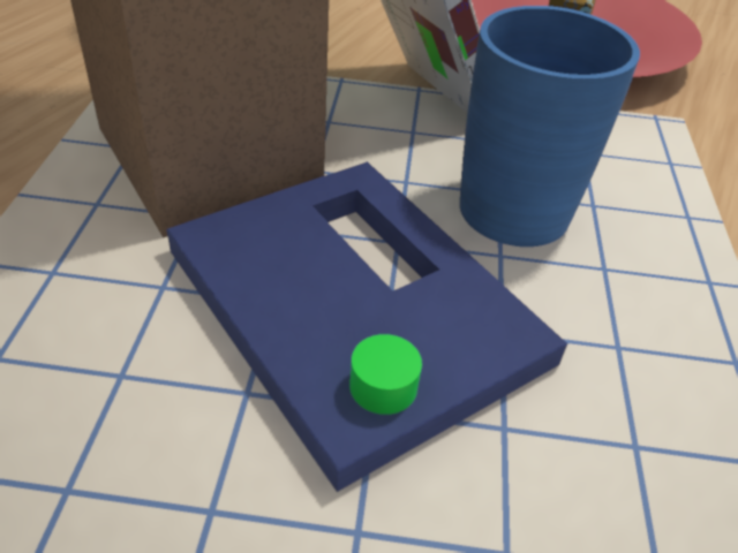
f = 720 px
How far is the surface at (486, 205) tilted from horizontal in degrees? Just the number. 85
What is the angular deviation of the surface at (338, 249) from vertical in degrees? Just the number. 90
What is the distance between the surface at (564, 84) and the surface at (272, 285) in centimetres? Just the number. 13
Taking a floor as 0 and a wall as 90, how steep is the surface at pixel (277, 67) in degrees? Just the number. 90
